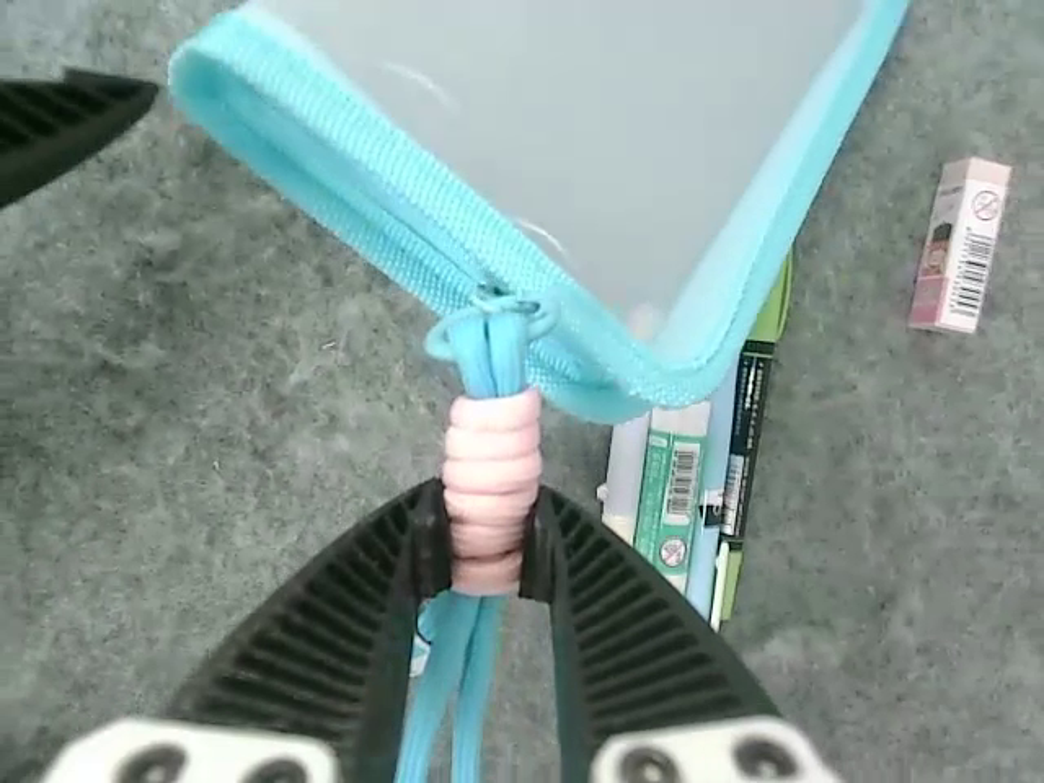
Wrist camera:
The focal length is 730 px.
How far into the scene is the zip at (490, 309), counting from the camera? 12.0cm
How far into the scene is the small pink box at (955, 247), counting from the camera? 26.4cm
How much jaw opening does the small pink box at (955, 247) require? 2.4cm
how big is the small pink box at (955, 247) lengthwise 6.4cm
